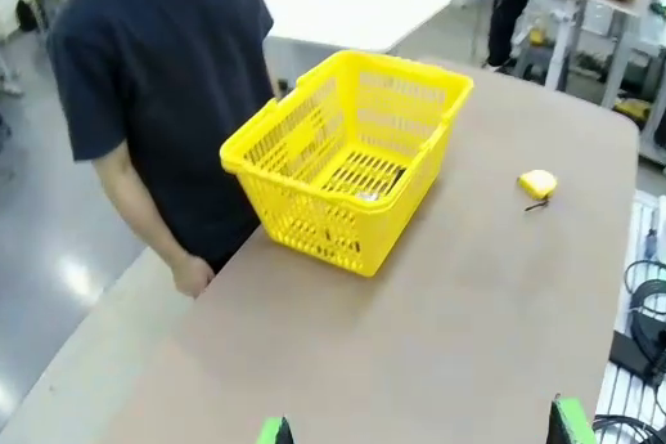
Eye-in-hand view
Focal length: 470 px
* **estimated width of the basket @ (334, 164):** 28.8cm
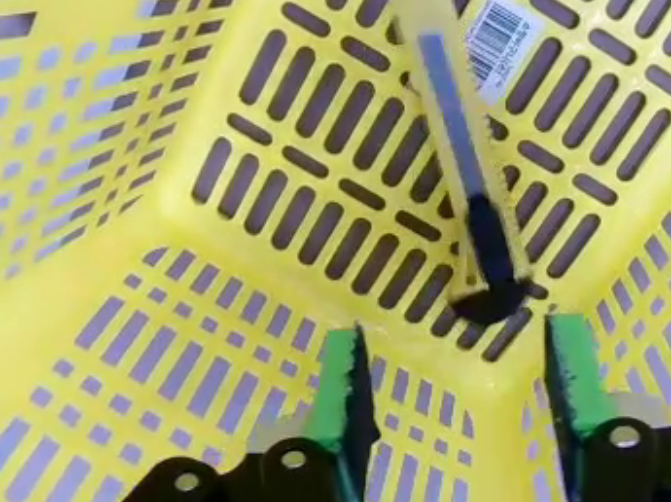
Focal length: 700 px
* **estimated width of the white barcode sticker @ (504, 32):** 2.4cm
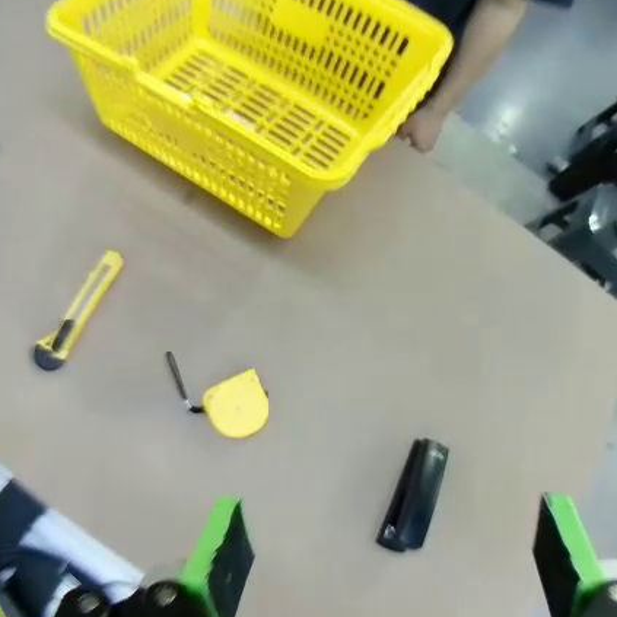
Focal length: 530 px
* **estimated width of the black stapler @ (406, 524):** 4.2cm
